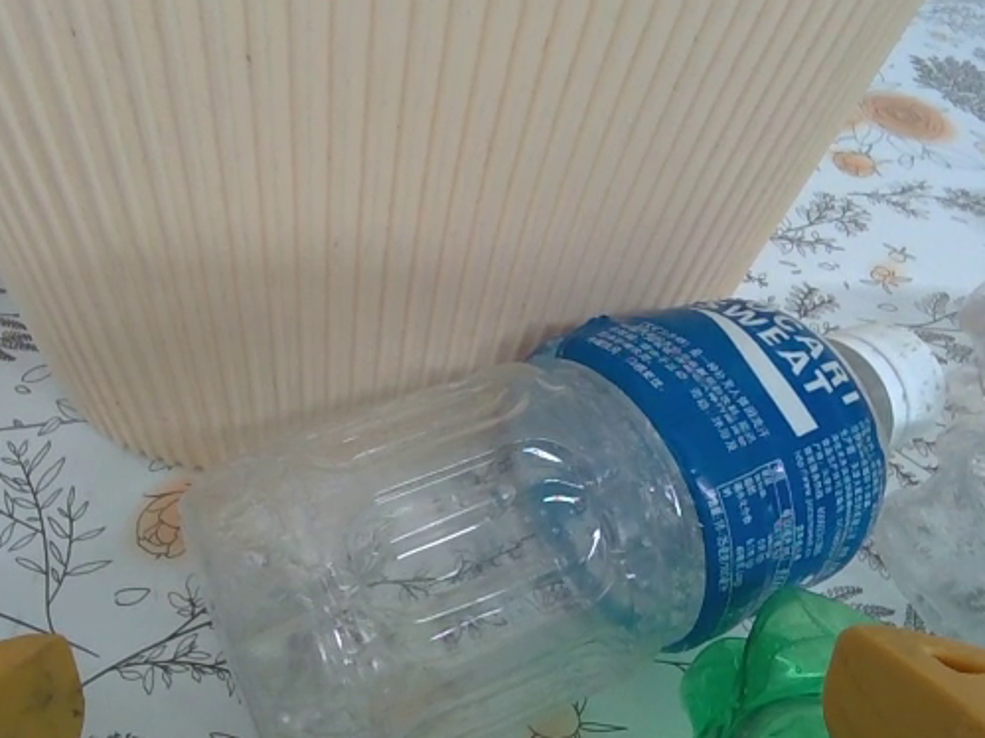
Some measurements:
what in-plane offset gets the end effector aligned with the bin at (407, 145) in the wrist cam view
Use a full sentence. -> For a straight-on approach to the bin at (407, 145), shift the end effector 0.007 meters to the left and 0.053 meters up.
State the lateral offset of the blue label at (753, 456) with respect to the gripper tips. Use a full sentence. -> The left/right displacement of the blue label at (753, 456) relative to the tool tip is 0.051 meters to the right.
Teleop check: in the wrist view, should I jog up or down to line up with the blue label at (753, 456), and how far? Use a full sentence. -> The vertical component of the blue label at (753, 456)'s offset from the gripper axis, in the wrist image, is 0.004 meters up.
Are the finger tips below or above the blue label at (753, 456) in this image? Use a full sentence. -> In the image, the finger tips are below the blue label at (753, 456).
